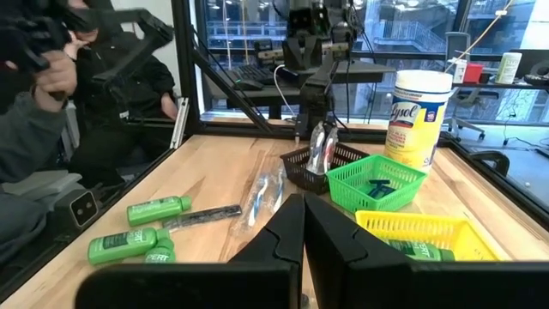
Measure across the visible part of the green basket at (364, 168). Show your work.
Physical size ~ 16.3 cm
Edges: (330, 185), (422, 181)
Size in the image = sqrt((422 - 330)**2 + (185 - 181)**2) = 92 px
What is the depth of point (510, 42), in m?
3.254
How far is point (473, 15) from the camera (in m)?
3.197
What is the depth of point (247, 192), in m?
0.543
